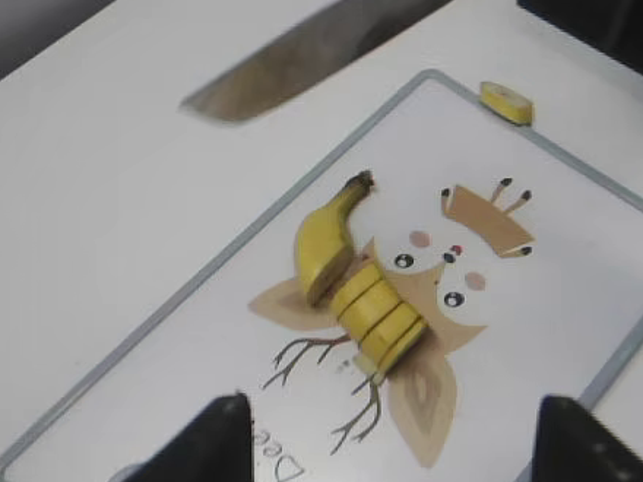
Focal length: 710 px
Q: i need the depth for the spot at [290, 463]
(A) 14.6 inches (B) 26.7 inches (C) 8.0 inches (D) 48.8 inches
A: A
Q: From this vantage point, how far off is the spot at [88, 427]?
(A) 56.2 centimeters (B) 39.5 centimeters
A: B
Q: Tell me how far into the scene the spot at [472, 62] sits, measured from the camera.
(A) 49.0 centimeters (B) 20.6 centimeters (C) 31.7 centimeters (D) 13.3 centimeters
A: A
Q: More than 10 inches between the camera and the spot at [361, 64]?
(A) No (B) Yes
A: B
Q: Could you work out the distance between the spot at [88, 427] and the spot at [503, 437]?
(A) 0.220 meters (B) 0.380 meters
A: A
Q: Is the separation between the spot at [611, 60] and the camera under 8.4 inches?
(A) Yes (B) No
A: B
